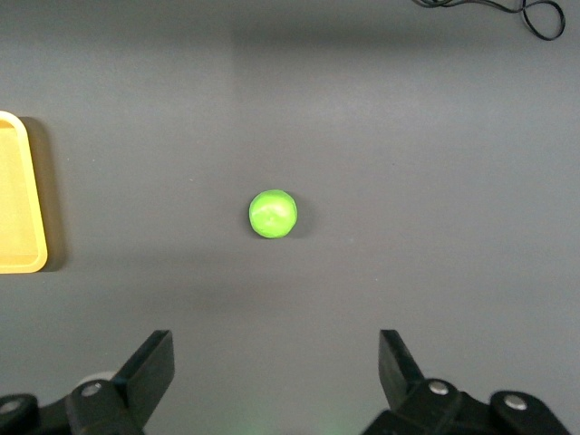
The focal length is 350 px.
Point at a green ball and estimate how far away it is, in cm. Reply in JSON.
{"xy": [273, 208], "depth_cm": 53.0}
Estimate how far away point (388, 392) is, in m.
0.134
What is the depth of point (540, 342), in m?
0.654
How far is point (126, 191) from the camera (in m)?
0.594
